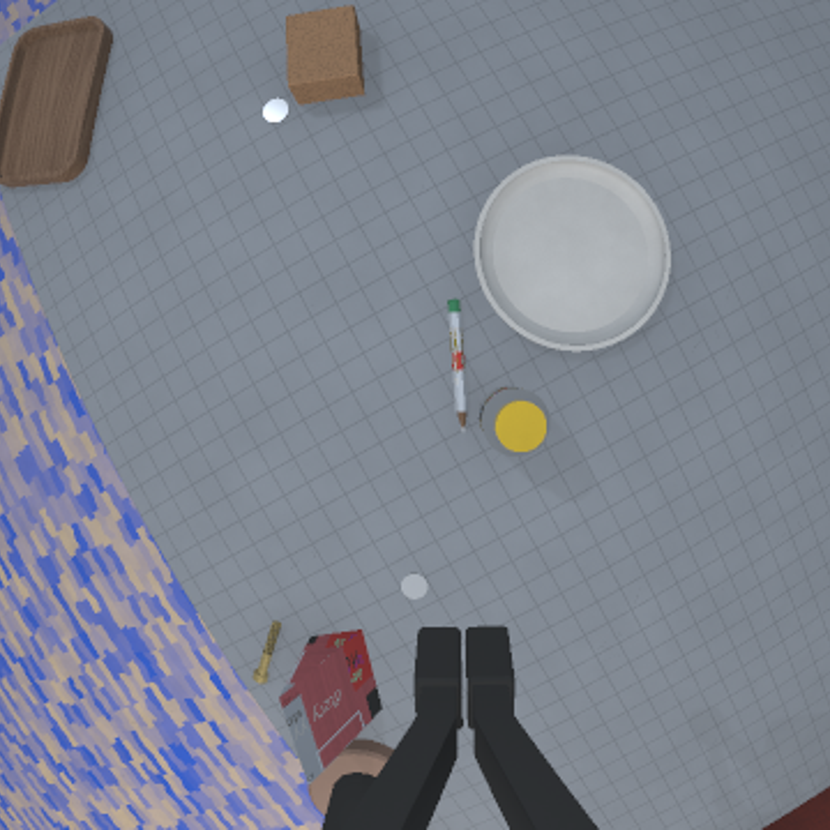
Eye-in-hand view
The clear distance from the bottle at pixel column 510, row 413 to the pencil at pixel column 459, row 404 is 0.8 cm.
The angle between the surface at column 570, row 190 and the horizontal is 1 deg.
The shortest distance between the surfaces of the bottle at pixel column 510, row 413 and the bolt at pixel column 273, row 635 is 21.5 cm.
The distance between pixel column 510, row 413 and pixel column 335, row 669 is 22.8 cm.
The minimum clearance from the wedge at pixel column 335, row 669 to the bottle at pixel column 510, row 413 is 17.7 cm.
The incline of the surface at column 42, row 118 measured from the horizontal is 0 deg.
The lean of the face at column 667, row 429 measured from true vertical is 90 deg.
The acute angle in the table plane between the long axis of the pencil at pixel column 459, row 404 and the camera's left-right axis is 85 deg.
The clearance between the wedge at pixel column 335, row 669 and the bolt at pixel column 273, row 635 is 2.4 cm.
